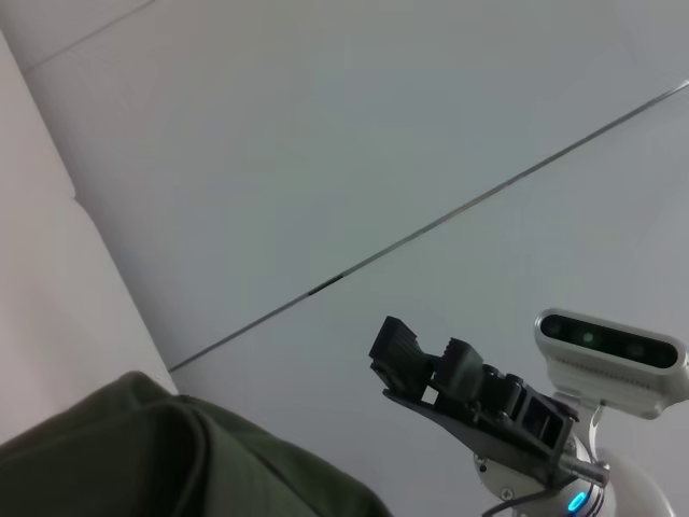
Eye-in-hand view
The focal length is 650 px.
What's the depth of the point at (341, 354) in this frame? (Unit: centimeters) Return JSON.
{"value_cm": 71}

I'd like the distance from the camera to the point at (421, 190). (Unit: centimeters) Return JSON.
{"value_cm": 73}

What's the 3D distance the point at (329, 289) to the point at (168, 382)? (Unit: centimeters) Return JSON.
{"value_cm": 20}

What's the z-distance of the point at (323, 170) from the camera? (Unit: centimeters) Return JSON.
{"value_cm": 74}

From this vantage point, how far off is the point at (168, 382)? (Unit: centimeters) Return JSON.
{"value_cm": 66}

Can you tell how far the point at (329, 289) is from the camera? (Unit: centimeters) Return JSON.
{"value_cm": 72}

